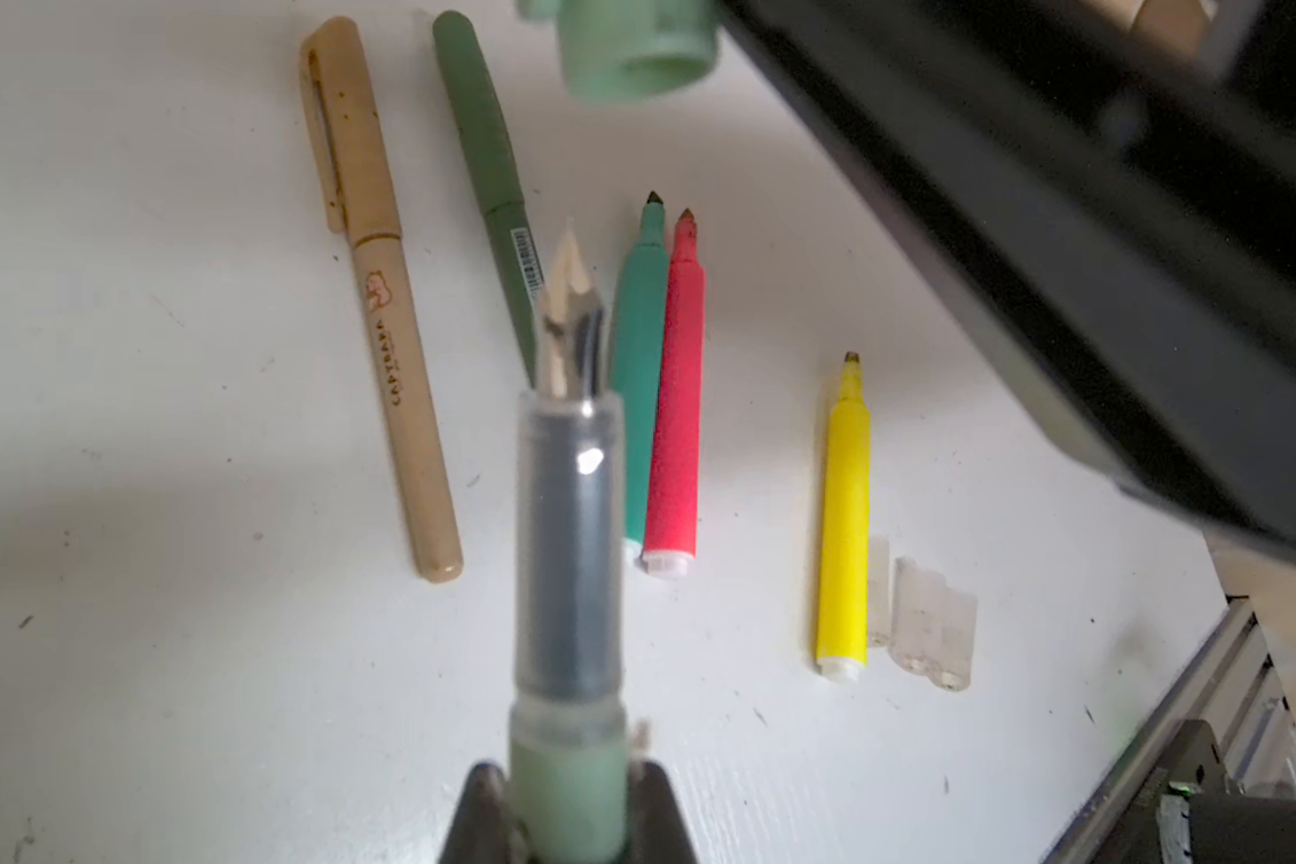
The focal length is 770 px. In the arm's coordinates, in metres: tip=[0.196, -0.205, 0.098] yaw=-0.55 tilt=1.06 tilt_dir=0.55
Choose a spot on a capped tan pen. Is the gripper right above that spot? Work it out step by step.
Capped tan pen: at (379, 295)
Going straight down, the gripper lands at: (306, 781)
Gap right in the image ≈ 0.000 m
Gap up in the image ≈ 0.099 m
Image right, in the arm's axes = (cos(yaw), sin(yaw)) = (cos(-0.55), sin(-0.55)) = (0.853, -0.523)
Image up, in the arm's axes = (-sin(yaw), cos(yaw)) = (0.523, 0.853)
Move = gap right * image right + gap up * image up = 0.000 * (0.853, -0.523) + 0.099 * (0.523, 0.853) = (0.052, 0.084) m
Target = tip + move = (0.196, -0.205) + (0.052, 0.084) = (0.248, -0.121) m
Length of the move = sqrt(0.052^2 + 0.084^2) = 0.099 m
Lined up (within 0.02 m)? 0.099 >= 0.02, so no
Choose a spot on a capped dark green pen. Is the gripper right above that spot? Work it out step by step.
Capped dark green pen: at (486, 163)
Going straight down, the gripper lands at: (306, 781)
Gap right in the image ≈ 0.027 m
Gap up in the image ≈ 0.148 m
Image right, in the arm's axes = (cos(yaw), sin(yaw)) = (cos(-0.55), sin(-0.55)) = (0.853, -0.523)
Image up, in the arm's axes = (-sin(yaw), cos(yaw)) = (0.523, 0.853)
Move = gap right * image right + gap up * image up = 0.027 * (0.853, -0.523) + 0.148 * (0.523, 0.853) = (0.100, 0.112) m
Target = tip + move = (0.196, -0.205) + (0.100, 0.112) = (0.296, -0.093) m
Length of the move = sqrt(0.100^2 + 0.112^2) = 0.150 m
Lined up (within 0.02 m)? 0.150 >= 0.02, so no
